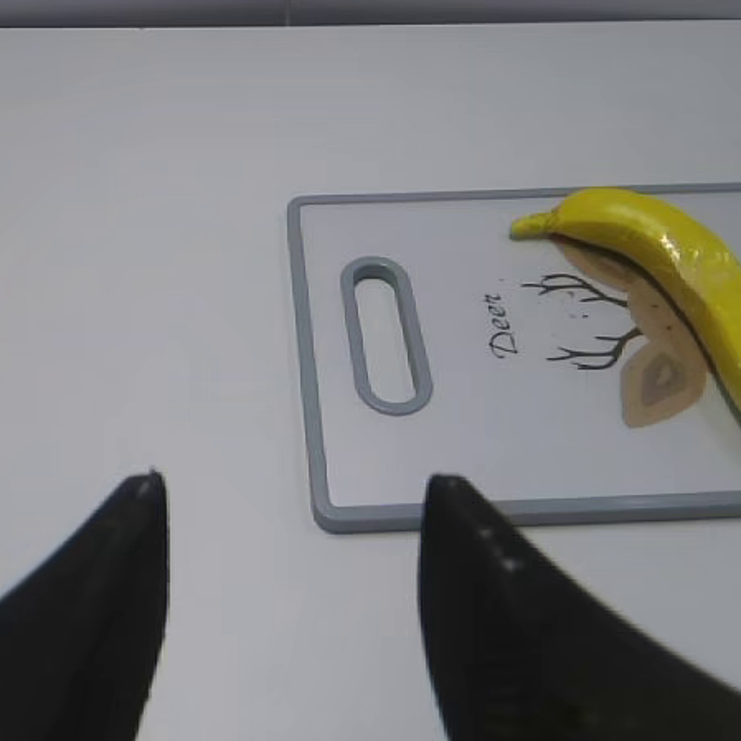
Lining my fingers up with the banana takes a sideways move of 22.4 centimetres to the right.
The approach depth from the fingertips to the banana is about 29.1 centimetres.
